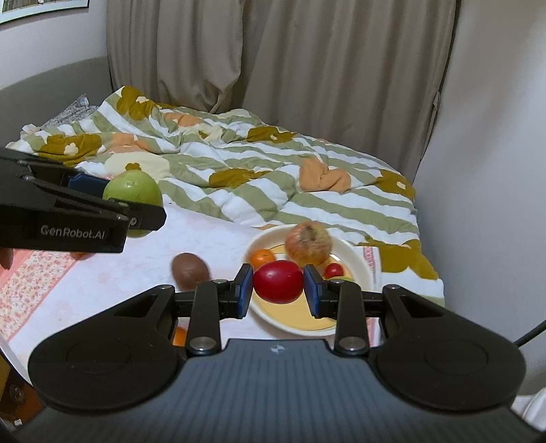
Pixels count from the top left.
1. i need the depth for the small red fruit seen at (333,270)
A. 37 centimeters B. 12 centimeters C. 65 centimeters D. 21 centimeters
A.
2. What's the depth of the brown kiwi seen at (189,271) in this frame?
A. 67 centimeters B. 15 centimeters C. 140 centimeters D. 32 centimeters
D.
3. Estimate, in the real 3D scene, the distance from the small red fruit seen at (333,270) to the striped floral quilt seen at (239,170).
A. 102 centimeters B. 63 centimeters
B.
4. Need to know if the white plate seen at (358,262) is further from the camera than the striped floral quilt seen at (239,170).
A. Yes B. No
B.
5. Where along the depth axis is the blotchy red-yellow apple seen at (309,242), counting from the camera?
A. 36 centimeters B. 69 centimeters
A.
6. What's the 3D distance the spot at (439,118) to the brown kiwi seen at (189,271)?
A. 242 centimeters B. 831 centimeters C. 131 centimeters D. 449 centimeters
C.
